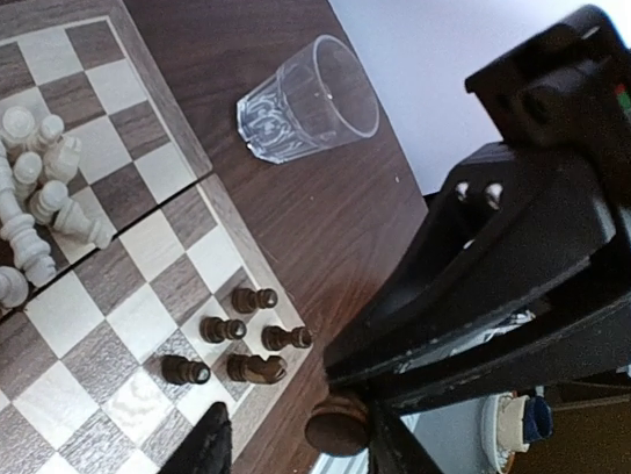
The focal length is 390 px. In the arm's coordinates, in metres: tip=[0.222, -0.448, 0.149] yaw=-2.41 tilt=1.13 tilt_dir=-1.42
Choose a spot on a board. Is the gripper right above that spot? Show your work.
Board: pixel (86, 413)
Going straight down, the gripper lands at: (301, 421)
Gap right in the image ~ -0.017 m
Gap up in the image ~ -0.012 m (as if seen from straight overhead; perspective puts the point's pixel above the landing spot)
Image right, in the arm's axes = (cos(yaw), sin(yaw)) = (cos(-2.41), sin(-2.41)) = (-0.744, -0.668)
Image up, in the arm's axes = (-sin(yaw), cos(yaw)) = (0.668, -0.744)
Move = gap right * image right + gap up * image up = -0.017 * (-0.744, -0.668) + (-0.012) * (0.668, -0.744) = (0.005, 0.020) m
New position = tip + move = (0.222, -0.448) + (0.005, 0.020) = (0.227, -0.428) m
Distance to move = sqrt(0.005**2 + 0.020**2) = 0.021 m
Lined up (within 0.02 m)? 0.021 >= 0.02, so no
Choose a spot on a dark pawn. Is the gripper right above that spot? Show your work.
Dark pawn: pixel (179, 370)
Going straight down, the gripper lands at: (301, 421)
Gap right in the image ~ 0.025 m (as if seen from straight overhead; perspective puts the point's pixel left of the landing spot)
Gap up in the image ~ 0.015 m
Image right, in the arm's axes = (cos(yaw), sin(yaw)) = (cos(-2.41), sin(-2.41)) = (-0.744, -0.668)
Image up, in the arm's axes = (-sin(yaw), cos(yaw)) = (0.668, -0.744)
Move = gap right * image right + gap up * image up = 0.025 * (-0.744, -0.668) + 0.015 * (0.668, -0.744) = (-0.009, -0.028) m
New position = tip + move = (0.222, -0.448) + (-0.009, -0.028) = (0.213, -0.476) m
Distance to move = sqrt((-0.009)**2 + (-0.028)**2) = 0.029 m
Lined up (within 0.02 m)? 0.029 >= 0.02, so no
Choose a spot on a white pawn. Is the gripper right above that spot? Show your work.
White pawn: pixel (4, 285)
Going straight down, the gripper lands at: (301, 421)
Gap right in the image ~ -0.066 m
Gap up in the image ~ 0.033 m
Image right, in the arm's axes = (cos(yaw), sin(yaw)) = (cos(-2.41), sin(-2.41)) = (-0.744, -0.668)
Image up, in the arm's axes = (-sin(yaw), cos(yaw)) = (0.668, -0.744)
Move = gap right * image right + gap up * image up = -0.066 * (-0.744, -0.668) + 0.033 * (0.668, -0.744) = (0.071, 0.020) m
New position = tip + move = (0.222, -0.448) + (0.071, 0.020) = (0.293, -0.428) m
Distance to move = sqrt(0.071**2 + 0.020**2) = 0.074 m
Lined up (within 0.02 m)? 0.074 >= 0.02, so no
